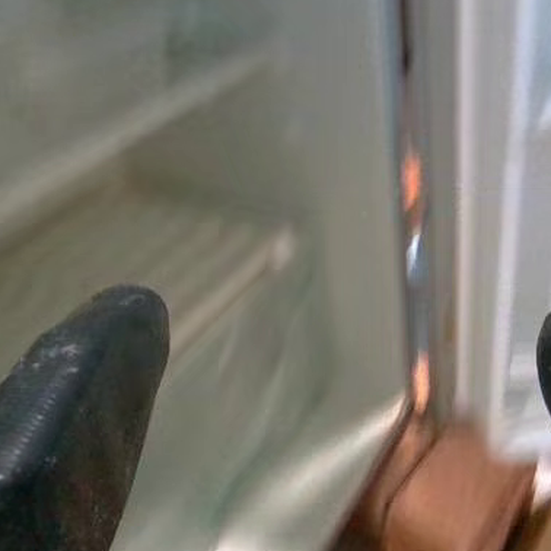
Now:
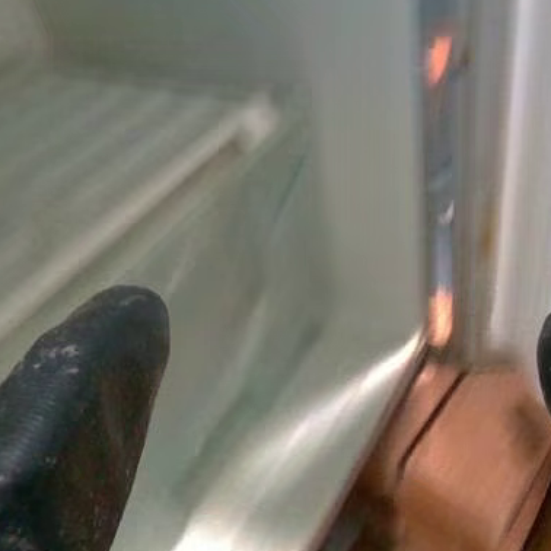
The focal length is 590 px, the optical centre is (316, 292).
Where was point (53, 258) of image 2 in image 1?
hidden
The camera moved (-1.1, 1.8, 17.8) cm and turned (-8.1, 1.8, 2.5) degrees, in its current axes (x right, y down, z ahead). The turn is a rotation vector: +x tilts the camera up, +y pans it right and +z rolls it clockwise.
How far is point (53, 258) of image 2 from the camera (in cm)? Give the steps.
Same point in image 1: hidden, so can't triangulate
Estimated depth ~ 24.6 cm
